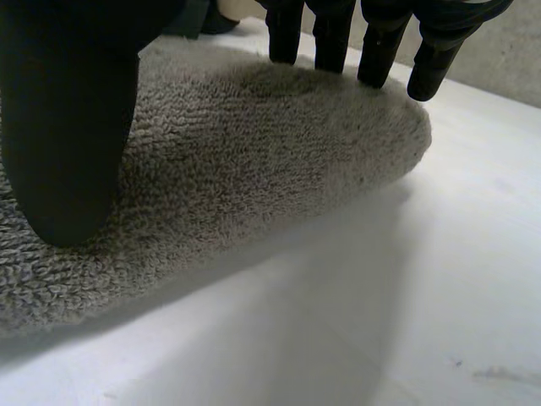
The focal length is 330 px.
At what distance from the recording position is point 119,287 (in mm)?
113

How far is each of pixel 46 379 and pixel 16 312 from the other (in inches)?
0.85

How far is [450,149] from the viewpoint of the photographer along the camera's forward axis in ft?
0.91

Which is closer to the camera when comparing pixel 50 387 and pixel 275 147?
pixel 50 387

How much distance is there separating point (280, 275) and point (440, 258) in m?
0.08

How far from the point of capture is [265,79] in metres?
0.14

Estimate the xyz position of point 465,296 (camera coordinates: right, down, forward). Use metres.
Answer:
(0.087, 0.042, 0.146)

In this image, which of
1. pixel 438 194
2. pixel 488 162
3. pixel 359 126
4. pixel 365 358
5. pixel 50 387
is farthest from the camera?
pixel 488 162

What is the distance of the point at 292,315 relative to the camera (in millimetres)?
126

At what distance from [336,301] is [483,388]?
0.06 metres

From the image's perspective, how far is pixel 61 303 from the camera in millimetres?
102

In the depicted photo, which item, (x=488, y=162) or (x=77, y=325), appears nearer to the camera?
(x=77, y=325)

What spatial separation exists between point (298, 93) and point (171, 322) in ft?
0.34

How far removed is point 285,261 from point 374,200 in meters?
0.08

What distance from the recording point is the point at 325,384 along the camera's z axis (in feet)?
0.35

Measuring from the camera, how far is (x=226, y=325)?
0.12m

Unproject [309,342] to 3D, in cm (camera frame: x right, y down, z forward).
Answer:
(1.5, 5.0, 11.8)

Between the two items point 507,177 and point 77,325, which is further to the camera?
point 507,177

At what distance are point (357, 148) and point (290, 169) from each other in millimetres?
37

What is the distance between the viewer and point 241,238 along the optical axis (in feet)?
0.44

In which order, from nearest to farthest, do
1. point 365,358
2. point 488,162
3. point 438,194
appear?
point 365,358, point 438,194, point 488,162

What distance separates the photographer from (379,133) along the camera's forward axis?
15.6 centimetres

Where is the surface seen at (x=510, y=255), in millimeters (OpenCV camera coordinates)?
(128, 29, 174)
